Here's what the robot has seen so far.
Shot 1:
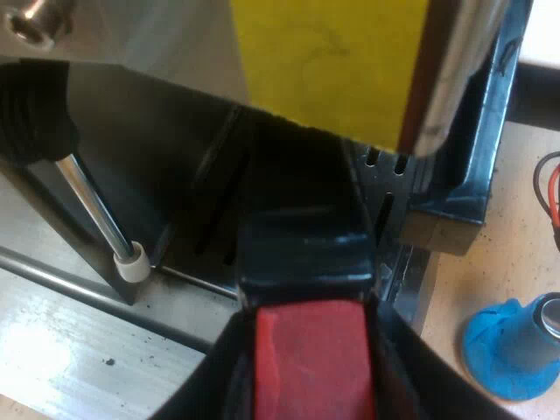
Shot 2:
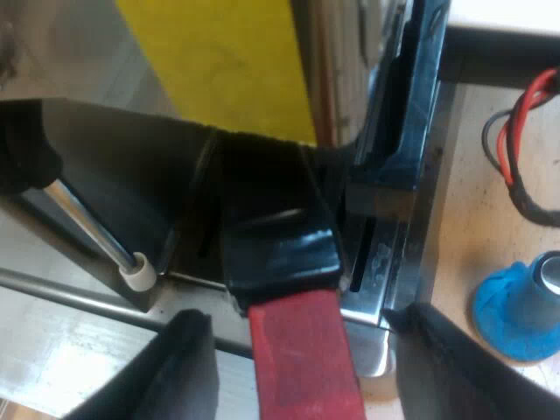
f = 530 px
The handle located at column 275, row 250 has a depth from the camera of 0.108 m.
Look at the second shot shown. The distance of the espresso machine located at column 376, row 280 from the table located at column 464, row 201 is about 0.106 m.
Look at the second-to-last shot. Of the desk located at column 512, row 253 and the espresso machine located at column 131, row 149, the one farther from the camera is the desk.
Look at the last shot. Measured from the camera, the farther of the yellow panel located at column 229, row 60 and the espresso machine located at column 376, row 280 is the espresso machine.
